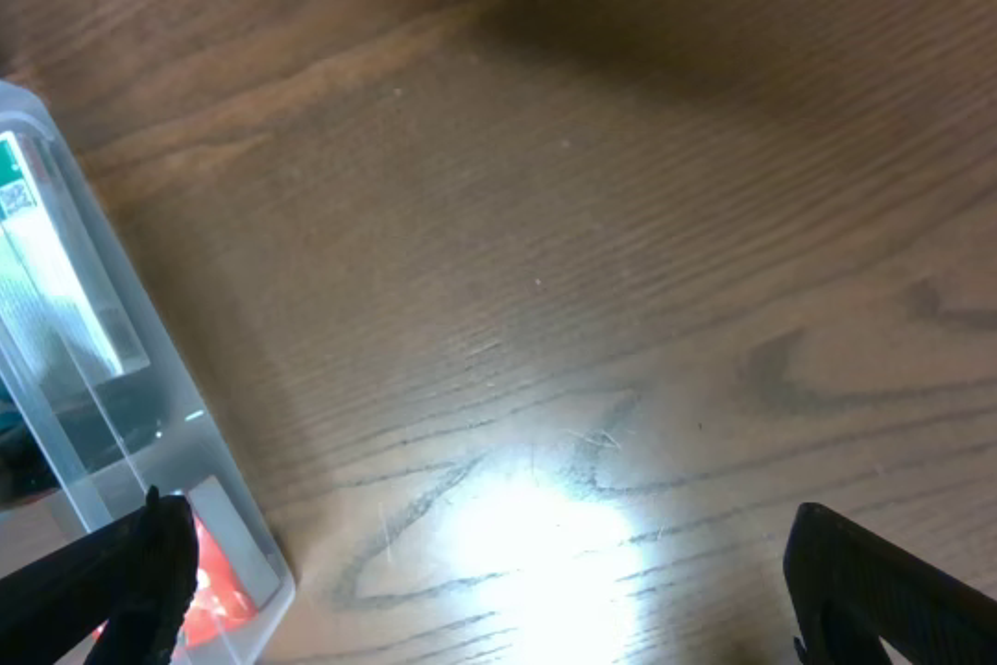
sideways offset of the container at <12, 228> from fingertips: 22 cm to the left
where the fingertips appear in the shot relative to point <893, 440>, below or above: below
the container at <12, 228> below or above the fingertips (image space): above
